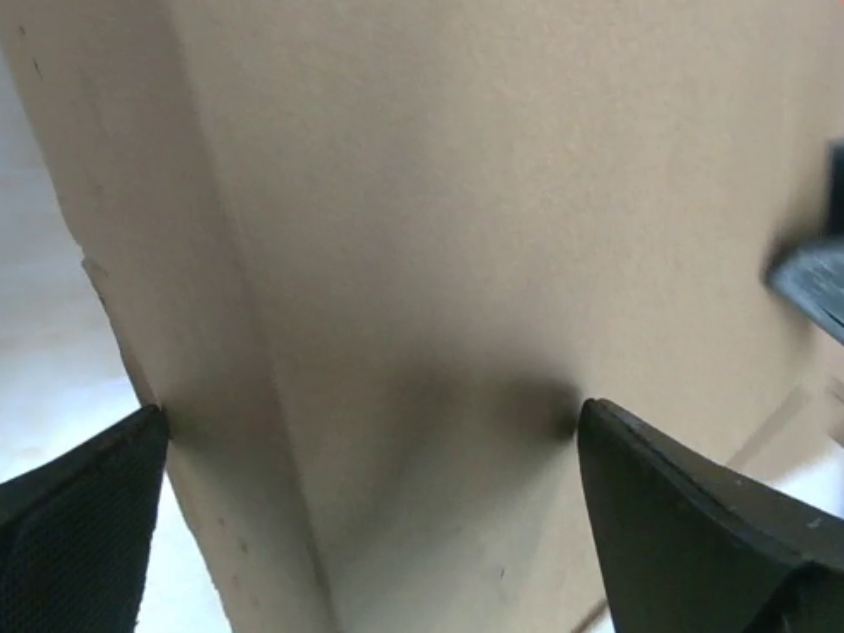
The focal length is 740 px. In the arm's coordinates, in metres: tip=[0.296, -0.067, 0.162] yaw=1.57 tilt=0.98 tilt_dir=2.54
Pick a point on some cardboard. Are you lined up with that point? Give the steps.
Cardboard: pixel (429, 134)
Spot straight below the gripper: (379, 418)
Offset right in the picture ≈ -0.021 m, ignoring height (the point only appears right of the landing spot because of the viewpoint)
Offset up in the picture ≈ 0.050 m
Picture right, in the arm's axes = (cos(yaw), sin(yaw)) = (cos(1.57), sin(1.57)) = (0.001, 1.000)
Picture up, in the arm's axes = (-sin(yaw), cos(yaw)) = (-1.000, 0.001)
Move = offset right × picture right + offset up × picture up = -0.021 × (0.001, 1.000) + 0.050 × (-1.000, 0.001) = (-0.050, -0.021) m
New position = tip + move = (0.296, -0.067) + (-0.050, -0.021) = (0.246, -0.088) m
Length of the move = √((-0.050)² + (-0.021)²) = 0.054 m
Lined up (within 0.02 m)? 0.054 ≥ 0.02, so no
